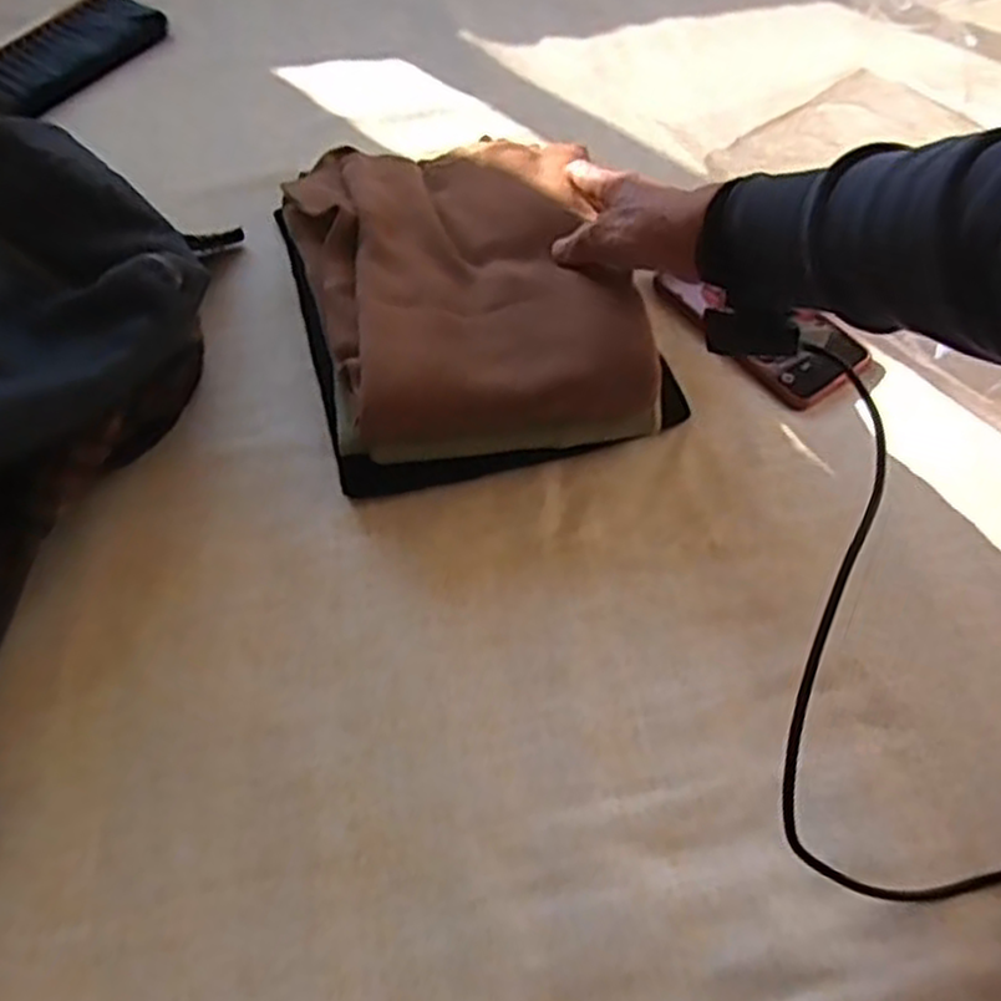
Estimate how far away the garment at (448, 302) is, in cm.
65.3
